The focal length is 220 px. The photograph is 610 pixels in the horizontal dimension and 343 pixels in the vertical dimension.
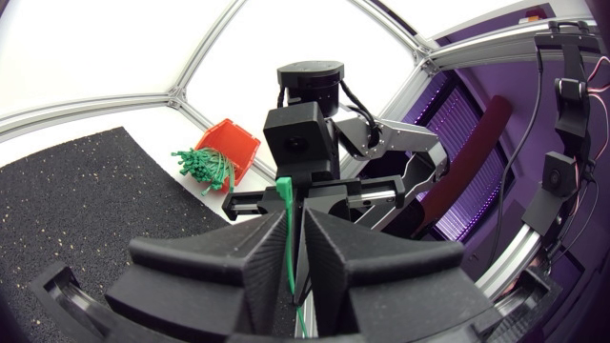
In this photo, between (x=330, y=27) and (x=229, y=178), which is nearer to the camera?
(x=229, y=178)

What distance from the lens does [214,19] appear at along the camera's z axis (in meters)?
0.672

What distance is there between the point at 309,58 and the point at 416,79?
1.345ft

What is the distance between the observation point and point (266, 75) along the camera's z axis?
75.6 cm

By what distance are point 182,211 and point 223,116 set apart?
0.494 meters

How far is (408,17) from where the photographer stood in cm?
56.4

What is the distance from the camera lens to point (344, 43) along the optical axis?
2.307 ft

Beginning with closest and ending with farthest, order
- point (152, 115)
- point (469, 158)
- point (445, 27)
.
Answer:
point (445, 27)
point (152, 115)
point (469, 158)

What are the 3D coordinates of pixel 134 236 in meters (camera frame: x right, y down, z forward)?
(-0.263, 0.133, 0.263)

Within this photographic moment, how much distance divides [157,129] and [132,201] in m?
0.334

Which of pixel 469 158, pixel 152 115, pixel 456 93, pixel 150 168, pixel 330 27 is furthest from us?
pixel 456 93

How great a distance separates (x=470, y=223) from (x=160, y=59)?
4199 millimetres

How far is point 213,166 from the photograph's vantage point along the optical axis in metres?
0.483

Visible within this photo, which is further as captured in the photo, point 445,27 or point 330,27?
point 330,27

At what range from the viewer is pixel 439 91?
7.467 feet

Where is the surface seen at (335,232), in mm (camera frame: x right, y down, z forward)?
(13, 25, 65)

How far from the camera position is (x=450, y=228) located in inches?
105.47

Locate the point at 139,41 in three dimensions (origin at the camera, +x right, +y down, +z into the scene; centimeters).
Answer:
(-44.1, -32.1, 42.7)

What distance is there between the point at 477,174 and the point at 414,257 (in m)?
3.605

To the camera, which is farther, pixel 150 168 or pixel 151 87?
pixel 151 87

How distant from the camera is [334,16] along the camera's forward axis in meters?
0.677

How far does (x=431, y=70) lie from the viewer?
0.654 meters

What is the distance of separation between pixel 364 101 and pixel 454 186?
6.360 feet
